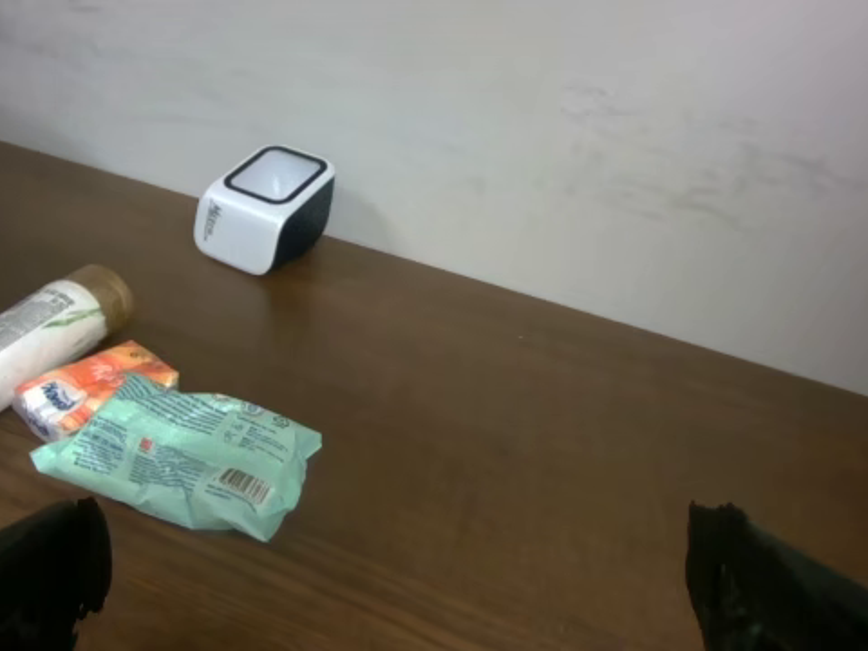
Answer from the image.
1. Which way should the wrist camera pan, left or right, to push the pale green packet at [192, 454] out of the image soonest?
right
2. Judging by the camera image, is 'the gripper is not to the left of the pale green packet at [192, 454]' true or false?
true
